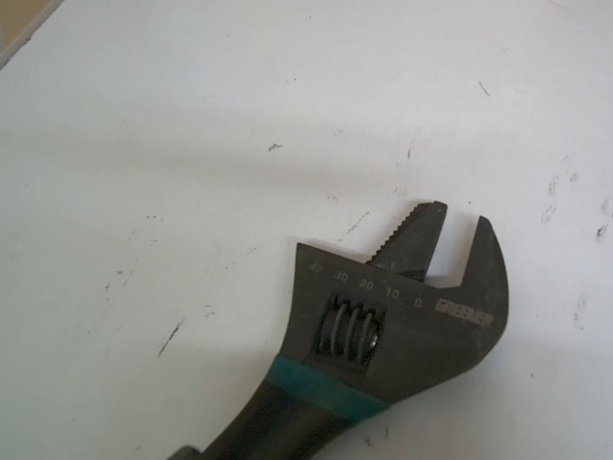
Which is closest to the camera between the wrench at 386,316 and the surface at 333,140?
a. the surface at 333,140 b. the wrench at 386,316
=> b
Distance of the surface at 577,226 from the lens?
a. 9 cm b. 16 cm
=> b
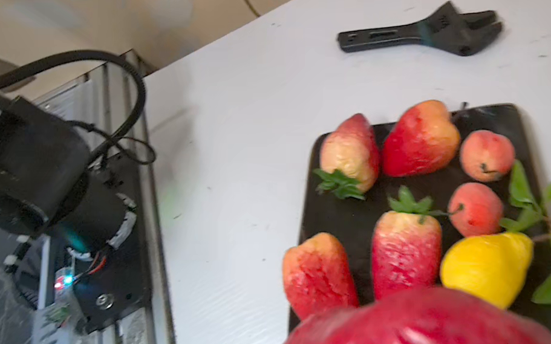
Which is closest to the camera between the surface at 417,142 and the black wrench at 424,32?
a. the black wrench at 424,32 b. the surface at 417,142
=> b
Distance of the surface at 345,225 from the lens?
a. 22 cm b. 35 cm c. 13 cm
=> b
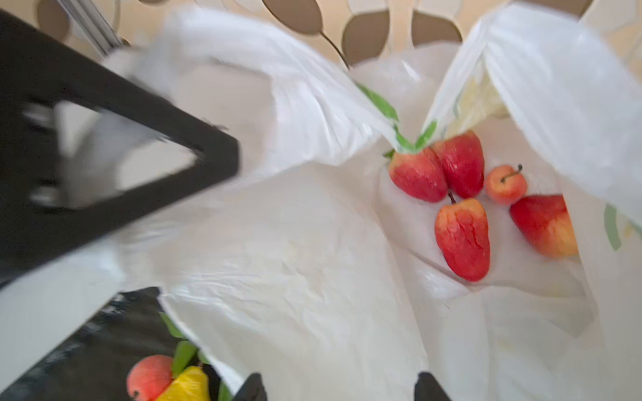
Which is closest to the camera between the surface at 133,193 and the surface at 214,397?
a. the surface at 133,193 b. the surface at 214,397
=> a
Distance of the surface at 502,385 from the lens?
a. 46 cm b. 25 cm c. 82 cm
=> b
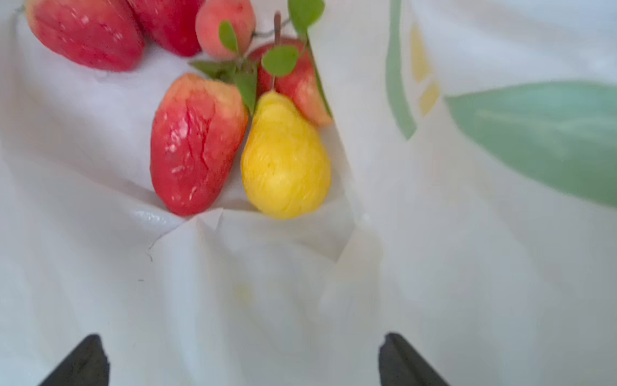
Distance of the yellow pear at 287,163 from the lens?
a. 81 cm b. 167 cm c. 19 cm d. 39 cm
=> c
